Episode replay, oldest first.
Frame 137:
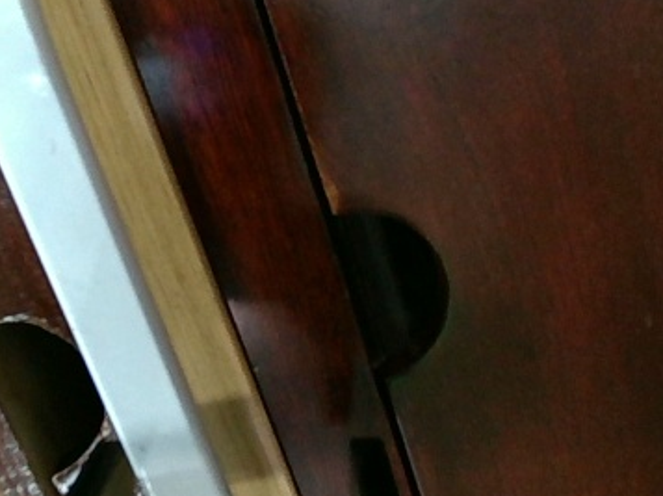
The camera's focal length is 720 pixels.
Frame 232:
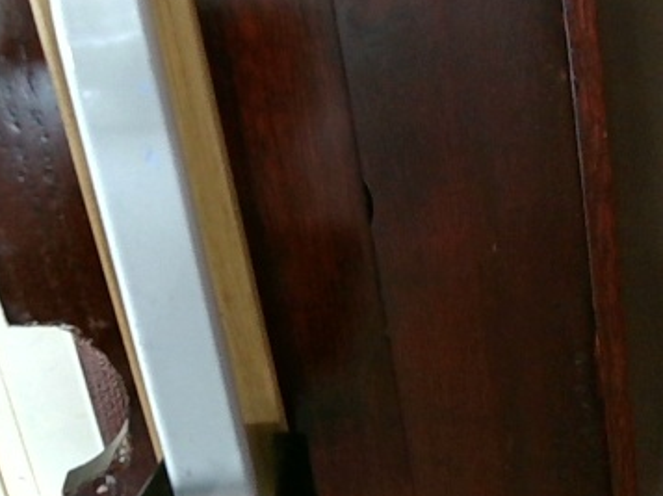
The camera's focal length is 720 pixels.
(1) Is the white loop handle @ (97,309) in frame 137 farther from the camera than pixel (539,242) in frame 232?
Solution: no
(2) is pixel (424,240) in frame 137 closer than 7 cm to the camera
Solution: no
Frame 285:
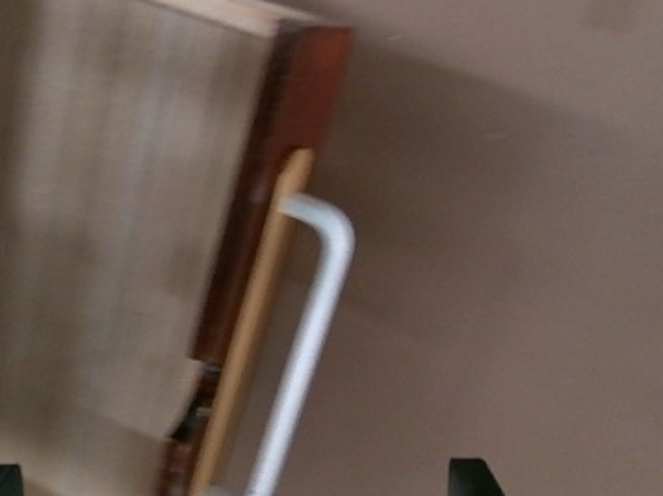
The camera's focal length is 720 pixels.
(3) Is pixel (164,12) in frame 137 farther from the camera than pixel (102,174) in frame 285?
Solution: no
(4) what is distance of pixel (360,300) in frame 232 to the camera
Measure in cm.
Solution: 16.3 cm
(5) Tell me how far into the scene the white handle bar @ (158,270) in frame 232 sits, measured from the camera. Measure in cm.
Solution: 11.3 cm
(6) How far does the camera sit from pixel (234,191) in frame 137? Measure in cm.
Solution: 15.2 cm
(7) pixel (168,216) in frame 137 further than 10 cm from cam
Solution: yes
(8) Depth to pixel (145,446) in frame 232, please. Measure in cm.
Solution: 16.4 cm
